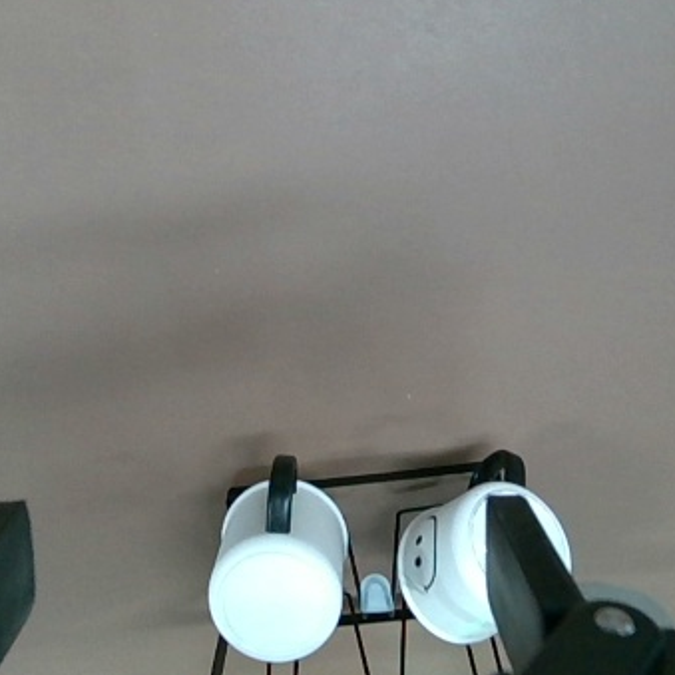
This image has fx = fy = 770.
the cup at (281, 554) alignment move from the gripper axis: 0.5 centimetres to the left / 18.3 centimetres down.
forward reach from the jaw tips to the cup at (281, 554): 30.6 centimetres.
